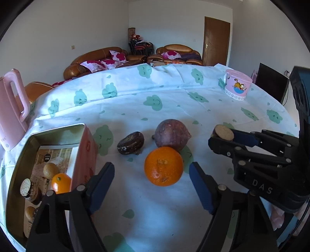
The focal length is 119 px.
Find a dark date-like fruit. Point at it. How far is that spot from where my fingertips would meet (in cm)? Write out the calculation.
Where the fingertips would meet: pixel (151, 163), depth ≈ 13.1 cm
Dark date-like fruit: pixel (130, 142), depth ≈ 15.6 cm
Ahead = object depth - fingertip depth = 15.6 - 13.1 = 2.5 cm
Right of the fingertips ≈ -2.8 cm
Down from the fingertips ≈ -2.1 cm
Total distance = sqrt(ahead^2 + right^2 + down^2) = sqrt(2.5^2 + (-2.8)^2 + (-2.1)^2) = 4.3 cm
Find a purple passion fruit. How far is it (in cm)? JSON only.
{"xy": [171, 134], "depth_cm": 14.7}
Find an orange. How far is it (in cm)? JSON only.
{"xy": [163, 166], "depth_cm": 11.1}
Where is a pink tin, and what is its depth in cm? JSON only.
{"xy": [83, 151], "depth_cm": 12.9}
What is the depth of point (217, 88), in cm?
36.2
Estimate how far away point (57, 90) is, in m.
0.27
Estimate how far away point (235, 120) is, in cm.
22.9
